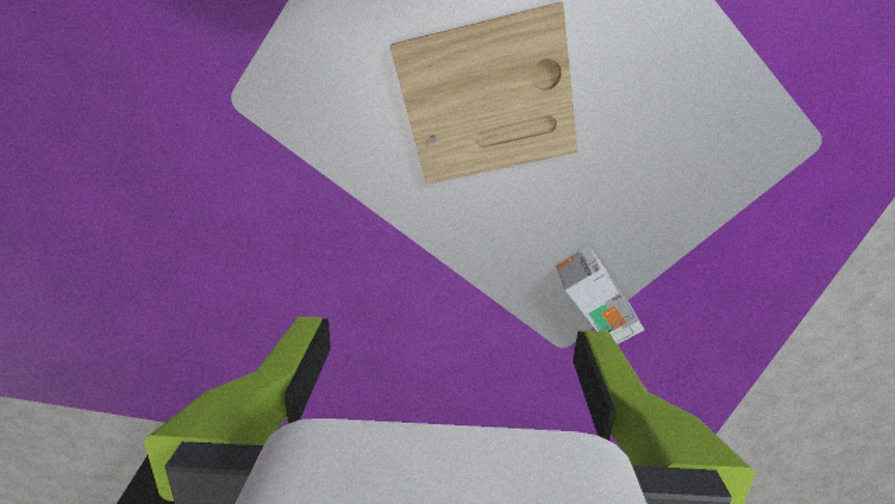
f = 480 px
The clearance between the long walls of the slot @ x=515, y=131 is 0.016 m.
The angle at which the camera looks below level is 61°.
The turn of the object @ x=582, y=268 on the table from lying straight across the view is 53°.
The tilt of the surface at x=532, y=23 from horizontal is 0°.
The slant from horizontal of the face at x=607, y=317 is 0°.
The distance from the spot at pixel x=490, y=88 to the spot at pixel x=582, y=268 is 0.199 m.
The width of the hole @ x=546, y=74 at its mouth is 0.026 m.
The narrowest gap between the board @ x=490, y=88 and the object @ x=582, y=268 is 0.109 m.
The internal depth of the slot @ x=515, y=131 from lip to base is 0.006 m.
